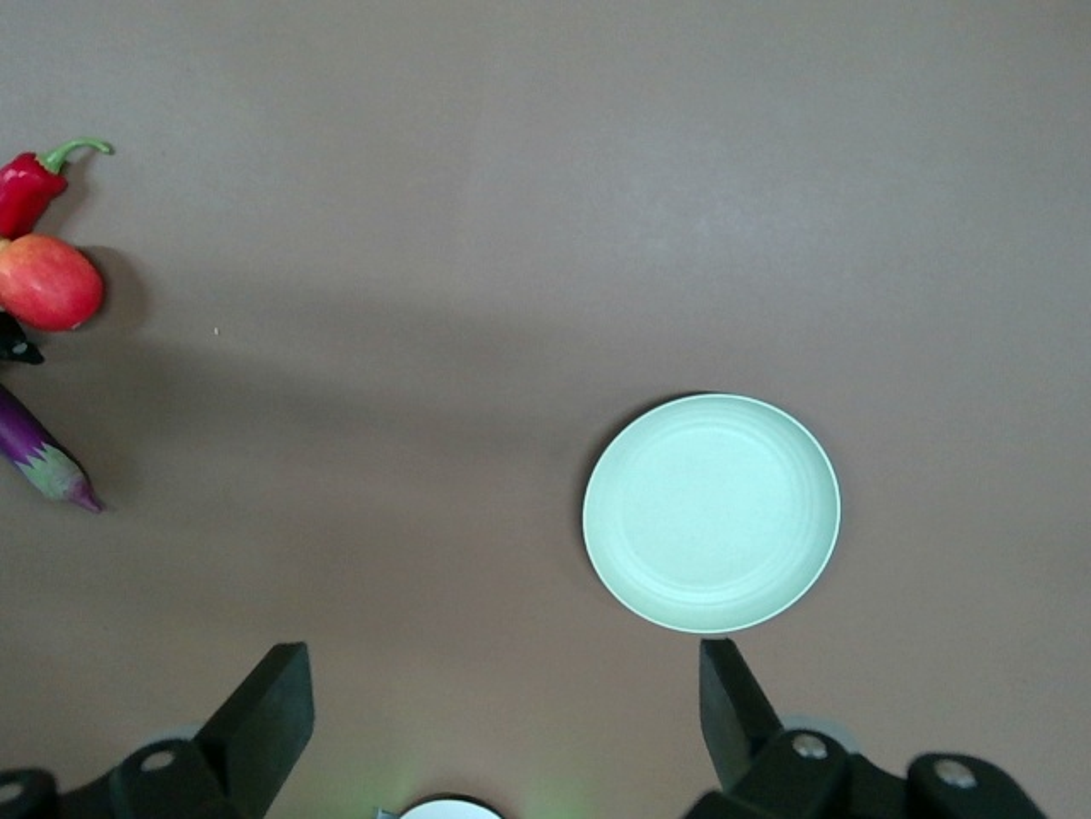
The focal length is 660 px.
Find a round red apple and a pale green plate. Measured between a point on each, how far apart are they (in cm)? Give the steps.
Round red apple: pixel (51, 289), depth ~ 53.1 cm
Pale green plate: pixel (713, 499), depth ~ 59.3 cm
Difference across the image ~ 58.0 cm
Depth difference = 59.3 - 53.1 = 6.2 cm
Total distance = sqrt(difference across the image**2 + depth difference**2) = sqrt(58.0**2 + 6.2**2) = 58.3 cm
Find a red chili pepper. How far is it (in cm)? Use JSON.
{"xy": [31, 180], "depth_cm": 53.3}
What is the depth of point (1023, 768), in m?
0.649
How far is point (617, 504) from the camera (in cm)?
59.4
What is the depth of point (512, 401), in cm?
59.0
